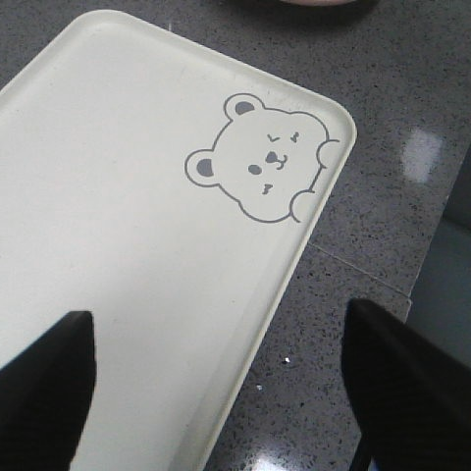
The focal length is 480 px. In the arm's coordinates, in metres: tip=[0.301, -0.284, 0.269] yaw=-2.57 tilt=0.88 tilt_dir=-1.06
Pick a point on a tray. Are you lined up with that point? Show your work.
Tray: pixel (143, 182)
Where the gripper would land, going straight down: (184, 418)
Error right in the image ≈ -0.035 m
Error up in the image ≈ 0.164 m
Image right, in the arm's axes = (cos(yaw), sin(yaw)) = (cos(-2.57), sin(-2.57)) = (-0.841, -0.541)
Image up, in the arm's axes = (-sin(yaw), cos(yaw)) = (0.541, -0.841)
Move = error right × image right + error up × image up = -0.035 × (-0.841, -0.541) + 0.164 × (0.541, -0.841) = (0.118, -0.119) m
Target = tip + move = (0.301, -0.284) + (0.118, -0.119) = (0.419, -0.403) m
Distance to move = √(0.118² + (-0.119)²) = 0.168 m
Lined up (within 0.02 m)? 0.168 ≥ 0.02, so no
